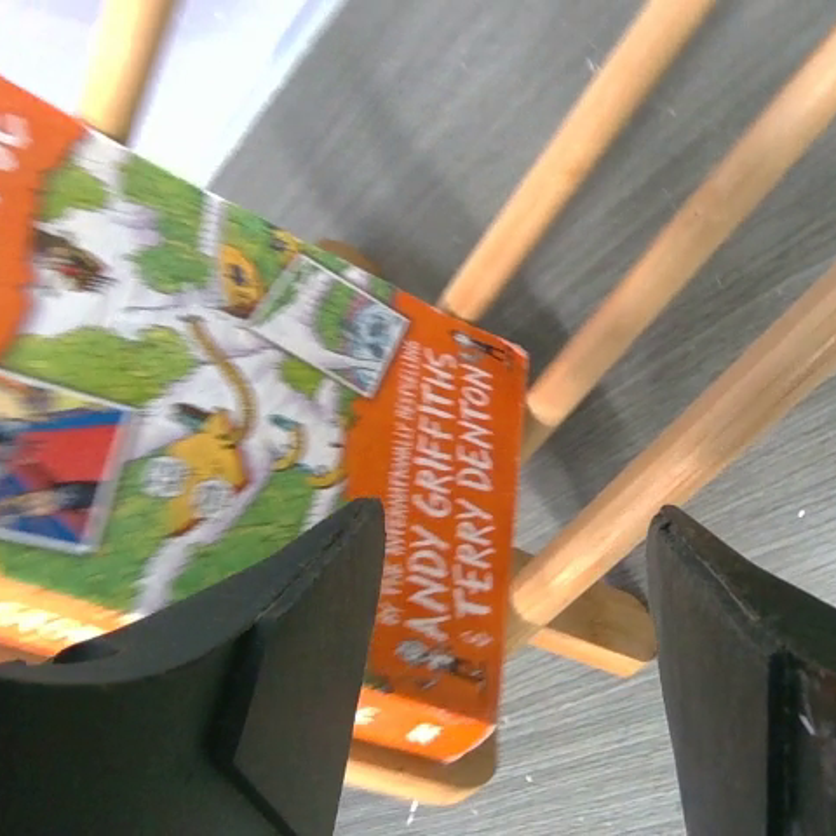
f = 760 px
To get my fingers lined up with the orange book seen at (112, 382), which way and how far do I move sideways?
8.9 cm to the left
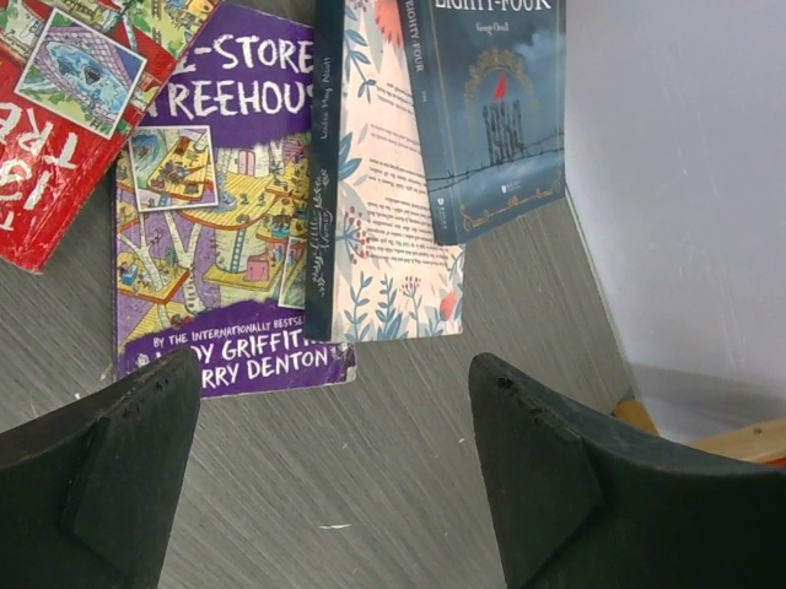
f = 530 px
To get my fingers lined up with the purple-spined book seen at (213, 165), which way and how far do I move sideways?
6.1 cm to the left
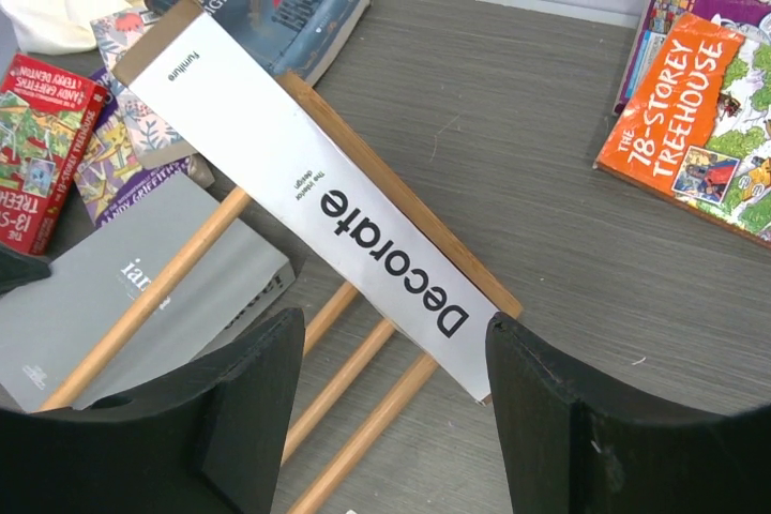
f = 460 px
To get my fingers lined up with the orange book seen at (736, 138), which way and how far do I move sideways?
26.9 cm to the right
